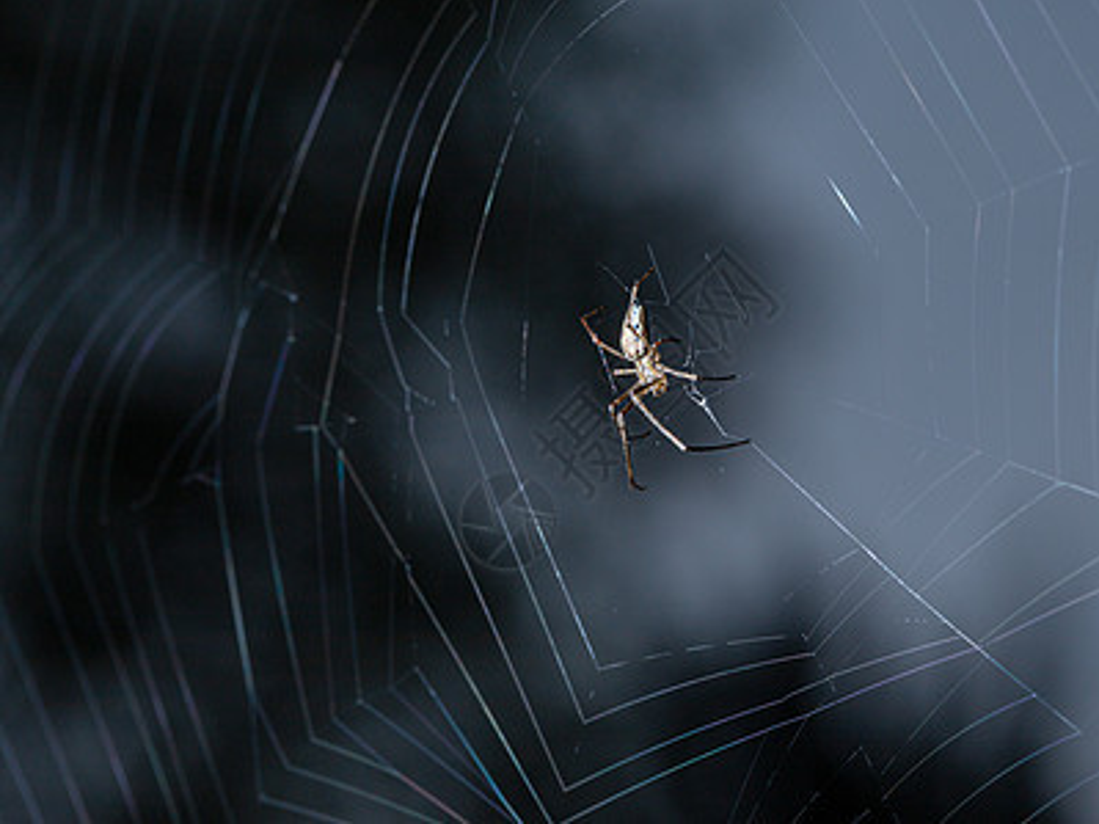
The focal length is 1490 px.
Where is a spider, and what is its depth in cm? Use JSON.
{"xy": [645, 378], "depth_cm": 13.2}
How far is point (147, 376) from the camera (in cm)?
15.9
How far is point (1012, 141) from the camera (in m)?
0.121
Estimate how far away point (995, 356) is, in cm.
11.8
